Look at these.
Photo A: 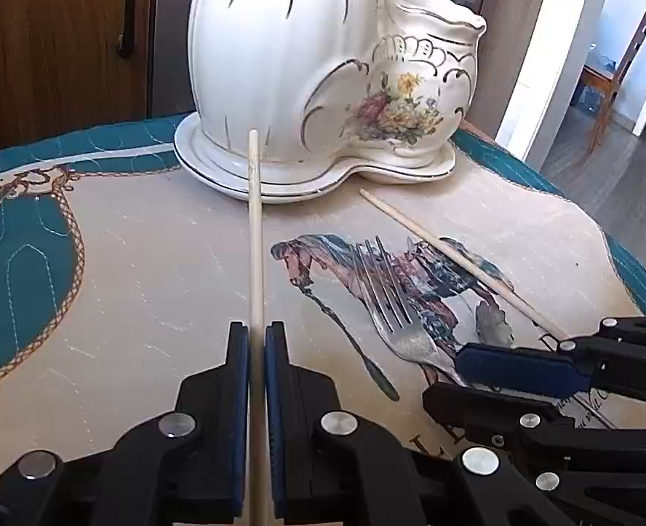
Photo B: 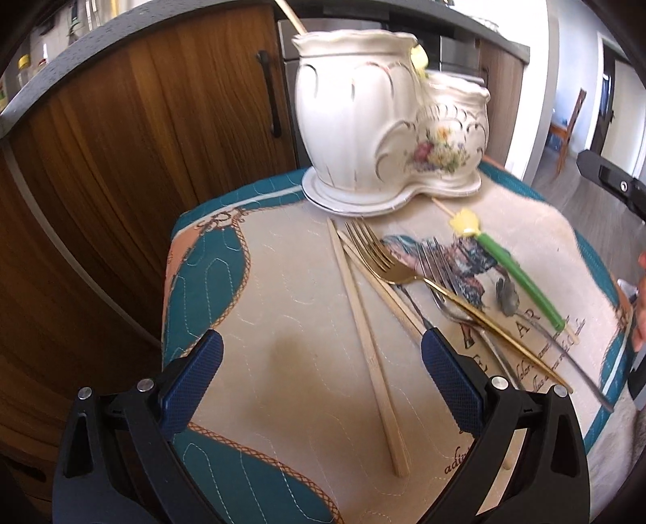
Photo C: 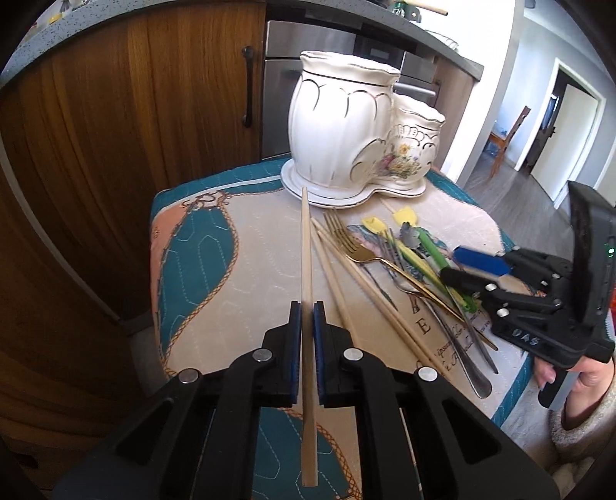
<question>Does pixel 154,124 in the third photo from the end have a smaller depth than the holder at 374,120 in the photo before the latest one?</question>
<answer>no</answer>
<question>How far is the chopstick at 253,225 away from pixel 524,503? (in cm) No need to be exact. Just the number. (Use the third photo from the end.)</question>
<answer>12</answer>
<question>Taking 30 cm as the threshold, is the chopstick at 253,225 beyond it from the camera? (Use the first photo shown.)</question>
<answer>no</answer>
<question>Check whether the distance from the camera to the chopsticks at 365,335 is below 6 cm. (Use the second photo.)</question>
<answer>no</answer>
